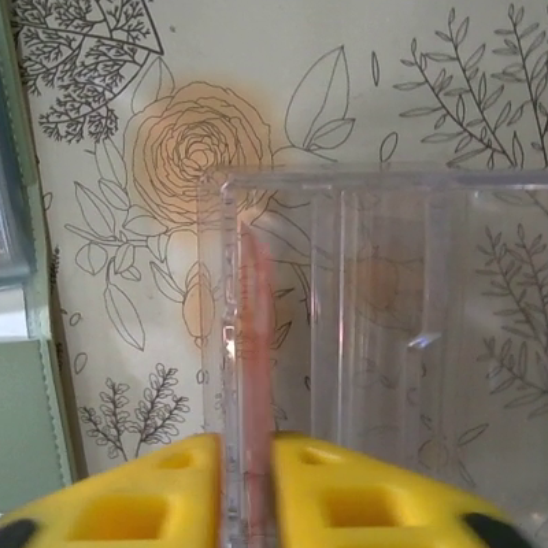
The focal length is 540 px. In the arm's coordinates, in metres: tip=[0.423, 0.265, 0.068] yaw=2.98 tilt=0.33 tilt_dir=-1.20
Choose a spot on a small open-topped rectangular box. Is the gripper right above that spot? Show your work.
Small open-topped rectangular box: at (414, 334)
Spot straight below the gripper: (276, 357)
Error right in the picture ~ 0.035 m
Error up in the picture ~ 0.008 m
Picture right, in the arm's axes = (cos(yaw), sin(yaw)) = (cos(2.98), sin(2.98)) = (-0.987, 0.161)
Picture up, in the arm's axes = (-sin(yaw), cos(yaw)) = (-0.161, -0.987)
Move = error right * picture right + error up * picture up = 0.035 * (-0.987, 0.161) + 0.008 * (-0.161, -0.987) = (-0.036, -0.002) m
New position = tip + move = (0.423, 0.265) + (-0.036, -0.002) = (0.387, 0.263) m
Length of the move = sqrt((-0.036)**2 + (-0.002)**2) = 0.036 m
Lined up (within 0.02 m)? 0.036 >= 0.02, so no
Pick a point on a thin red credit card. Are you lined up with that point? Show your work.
Thin red credit card: at (256, 287)
Spot straight below the gripper: (276, 357)
Error right in the picture ~ -0.003 m
Error up in the picture ~ 0.021 m
Picture right, in the arm's axes = (cos(yaw), sin(yaw)) = (cos(2.98), sin(2.98)) = (-0.987, 0.161)
Picture up, in the arm's axes = (-sin(yaw), cos(yaw)) = (-0.161, -0.987)
Move = error right * picture right + error up * picture up = -0.003 * (-0.987, 0.161) + 0.021 * (-0.161, -0.987) = (0.000, -0.021) m
New position = tip + move = (0.423, 0.265) + (0.000, -0.021) = (0.423, 0.244) m
Length of the move = sqrt(0.000**2 + (-0.021)**2) = 0.021 m
Lined up (within 0.02 m)? 0.021 >= 0.02, so no
